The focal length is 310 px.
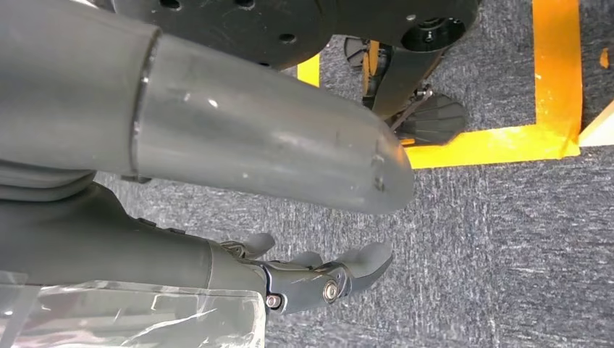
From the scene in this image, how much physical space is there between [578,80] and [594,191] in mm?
181

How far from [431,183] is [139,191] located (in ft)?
3.06

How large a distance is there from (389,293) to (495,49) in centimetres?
50.6

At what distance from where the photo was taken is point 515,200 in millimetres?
531

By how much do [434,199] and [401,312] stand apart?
0.751 feet

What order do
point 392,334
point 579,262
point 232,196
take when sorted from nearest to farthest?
point 579,262
point 392,334
point 232,196

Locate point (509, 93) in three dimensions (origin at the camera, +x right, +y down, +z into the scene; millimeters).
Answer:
(362, -150, 550)

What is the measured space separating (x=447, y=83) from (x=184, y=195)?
0.76 m

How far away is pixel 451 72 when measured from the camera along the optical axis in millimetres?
602

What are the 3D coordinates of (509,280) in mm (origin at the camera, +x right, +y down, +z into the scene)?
(347, 174, 526)

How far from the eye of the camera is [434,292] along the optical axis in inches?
22.94

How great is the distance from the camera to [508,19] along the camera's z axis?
22.14 inches

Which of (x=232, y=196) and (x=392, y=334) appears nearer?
(x=392, y=334)

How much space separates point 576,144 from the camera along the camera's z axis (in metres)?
0.50

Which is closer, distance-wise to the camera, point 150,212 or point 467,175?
point 467,175

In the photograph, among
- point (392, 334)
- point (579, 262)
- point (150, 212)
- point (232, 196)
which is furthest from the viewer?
point (150, 212)

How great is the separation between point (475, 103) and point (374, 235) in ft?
1.05

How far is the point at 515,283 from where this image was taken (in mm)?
521

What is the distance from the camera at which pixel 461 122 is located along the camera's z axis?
0.57m

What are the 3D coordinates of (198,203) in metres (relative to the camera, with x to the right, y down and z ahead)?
(-0.313, 0.073, 0.910)

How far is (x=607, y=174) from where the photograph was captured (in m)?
0.48

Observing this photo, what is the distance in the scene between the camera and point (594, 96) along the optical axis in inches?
19.42
